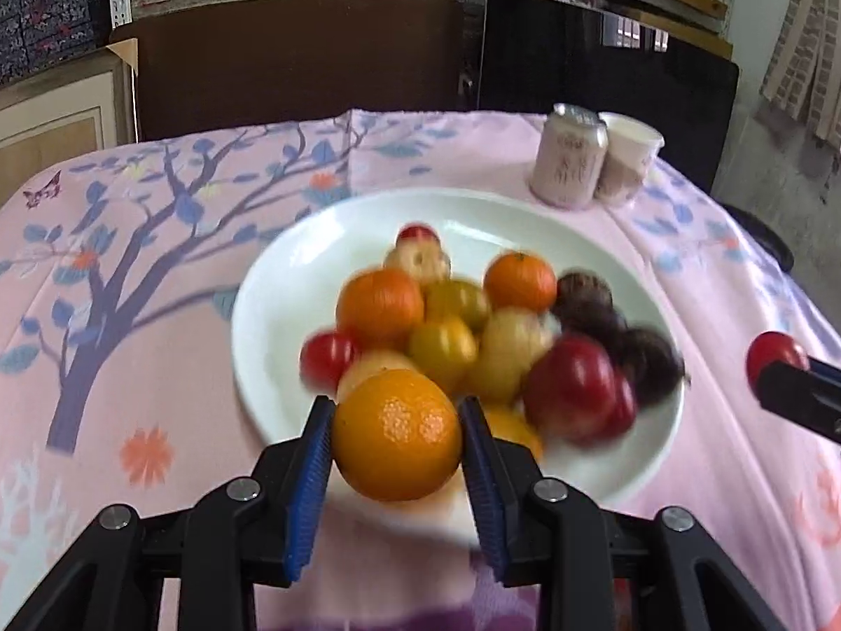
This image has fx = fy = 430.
Prompt: Moving the dark round fruit at (x=648, y=358) which way, right or left, would make it more off-centre in the picture?
Response: right

Prompt: To guide a person at the camera from the big yellow fruit at (x=395, y=431) to the dark round fruit at (x=648, y=358), do I say go right or left?
Response: right

Prompt: A robot must accept the correct claim about distance to the camera. Which does it accept: the big yellow fruit at (x=395, y=431) is nearer or the dark round fruit at (x=648, y=358) is nearer?
Response: the big yellow fruit is nearer

Prompt: With +z pointing forward from the camera, does the big yellow fruit at (x=395, y=431) have the lesser z coordinate compared with the dark round fruit at (x=648, y=358)?
Response: yes

